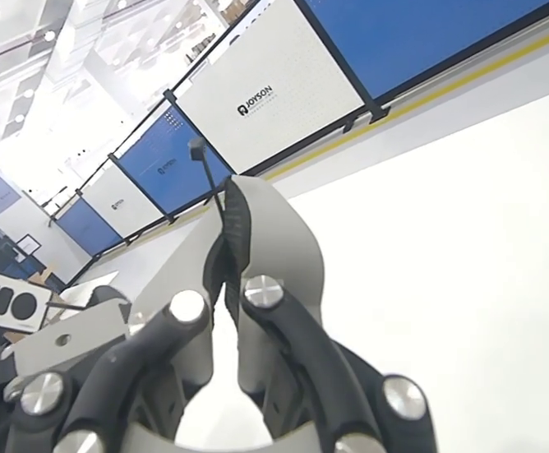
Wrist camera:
How much farther from the camera is the spot at (546, 439) than the spot at (201, 232)? Use centimeters. Leave out the unit. 7.5
What's the camera's distance to the spot at (453, 66)? Use centimeters. Leave out the unit. 217.0
Need depth of the spot at (154, 390) from the camera. Use centimeters. Leave out the unit. 7.8
Quick one: how much further out is the spot at (359, 139) than the spot at (445, 330)? Use centimeters. Leave out the unit. 219.8
Depth reading at the spot at (273, 57)? Use centimeters. Leave out the unit. 252.7
